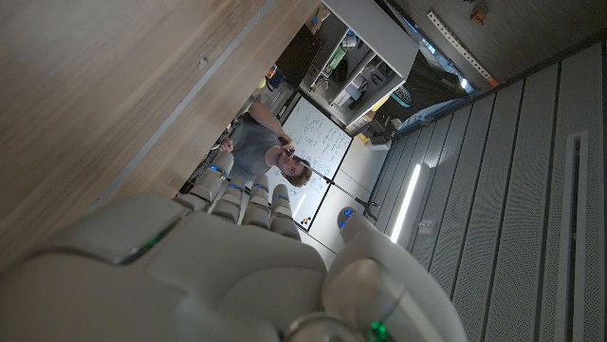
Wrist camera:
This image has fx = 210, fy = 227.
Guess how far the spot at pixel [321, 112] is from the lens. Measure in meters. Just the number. 2.51
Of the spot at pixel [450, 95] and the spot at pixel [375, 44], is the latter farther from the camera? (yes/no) No.
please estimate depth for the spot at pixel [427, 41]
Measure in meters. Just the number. 1.95
